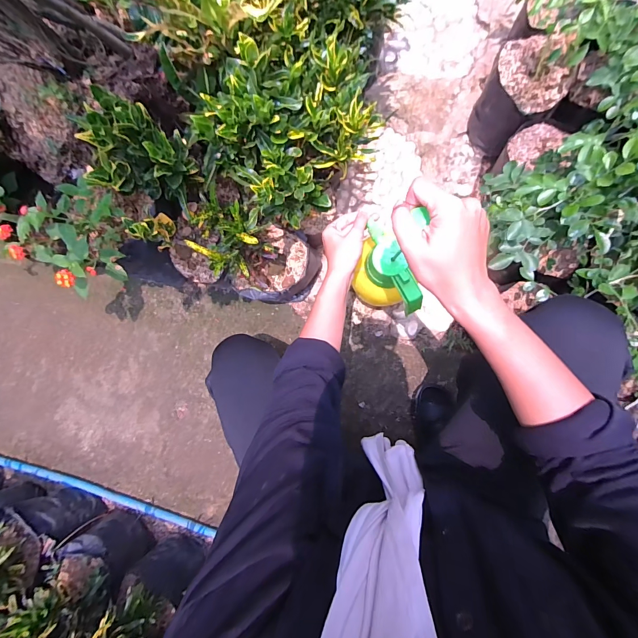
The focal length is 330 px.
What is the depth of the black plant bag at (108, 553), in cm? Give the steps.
Endpoints: (134, 513), (72, 595)
True size ≈ 21.8 cm
Size in pixels = √((134 − 72)² + (595 − 513)²) = 103 px
Depth = focal length × true size / size in pixels = 330 × 21.8 / 103 = 69.8 cm
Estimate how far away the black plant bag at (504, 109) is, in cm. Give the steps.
Endpoints: (473, 146), (567, 69)
True size ≈ 25.2 cm
Size in pixels = √((567 − 473)² + (146 − 69)²) = 122 px
Depth = focal length × true size / size in pixels = 330 × 25.2 / 122 = 68.2 cm
